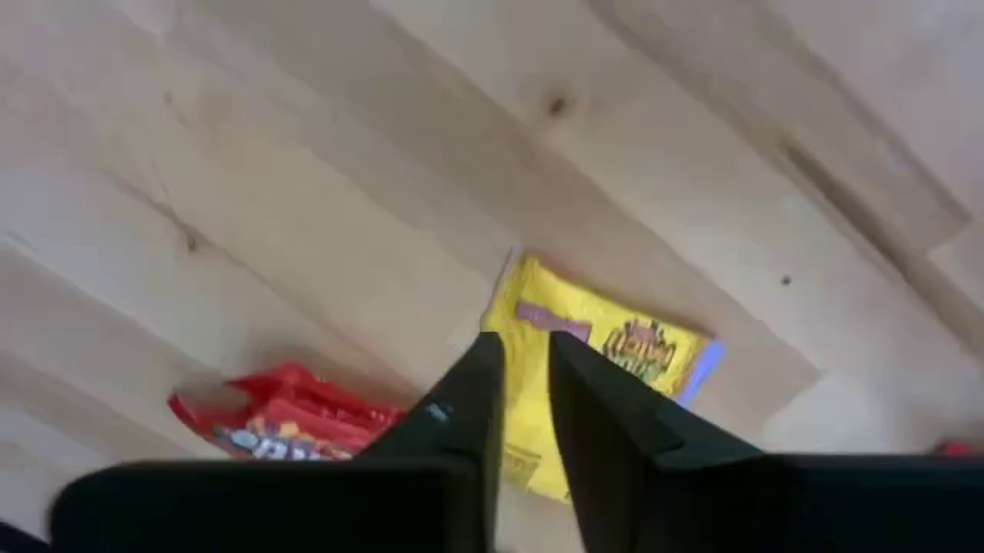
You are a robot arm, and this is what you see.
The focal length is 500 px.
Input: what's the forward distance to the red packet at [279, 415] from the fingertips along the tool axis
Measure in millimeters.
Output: 40mm
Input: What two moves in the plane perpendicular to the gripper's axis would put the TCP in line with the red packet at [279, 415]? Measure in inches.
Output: 3.1in to the left / 1.8in down
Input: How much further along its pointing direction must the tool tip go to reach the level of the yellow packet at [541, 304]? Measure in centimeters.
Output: 4.9cm
